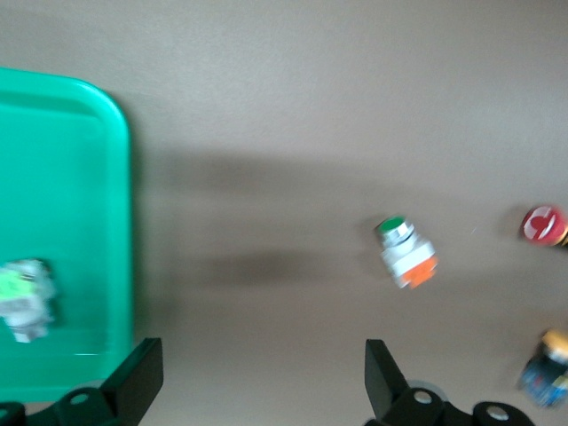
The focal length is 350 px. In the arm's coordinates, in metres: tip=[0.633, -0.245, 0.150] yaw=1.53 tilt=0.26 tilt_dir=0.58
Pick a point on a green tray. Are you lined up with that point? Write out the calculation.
Green tray: at (64, 132)
Where the gripper would land: (248, 236)
Offset right in the picture ≈ -0.137 m
Offset up in the picture ≈ 0.094 m
Picture right, in the arm's axes = (cos(yaw), sin(yaw)) = (cos(1.53), sin(1.53)) = (0.041, 0.999)
Picture up, in the arm's axes = (-sin(yaw), cos(yaw)) = (-0.999, 0.041)
Move = offset right × picture right + offset up × picture up = -0.137 × (0.041, 0.999) + 0.094 × (-0.999, 0.041) = (-0.100, -0.133) m
New position = tip + move = (0.633, -0.245) + (-0.100, -0.133) = (0.533, -0.378) m
Distance to move = √((-0.100)² + (-0.133)²) = 0.166 m
Lined up (within 0.02 m)? 0.166 ≥ 0.02, so no
